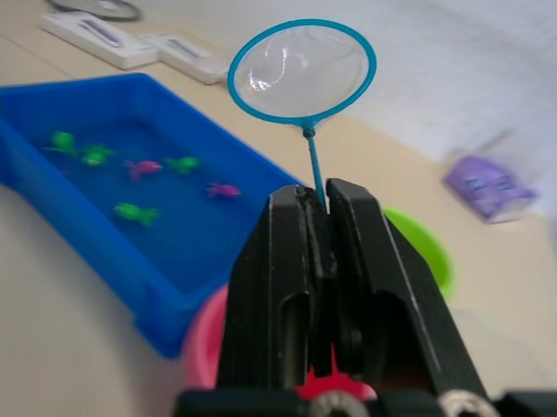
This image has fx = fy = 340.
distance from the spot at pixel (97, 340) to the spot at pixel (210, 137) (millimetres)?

Straight line: 230 millimeters.

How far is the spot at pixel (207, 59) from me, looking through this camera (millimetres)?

Somewhere near 608 millimeters.

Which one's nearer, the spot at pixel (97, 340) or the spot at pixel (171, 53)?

The spot at pixel (97, 340) is nearer the lens.

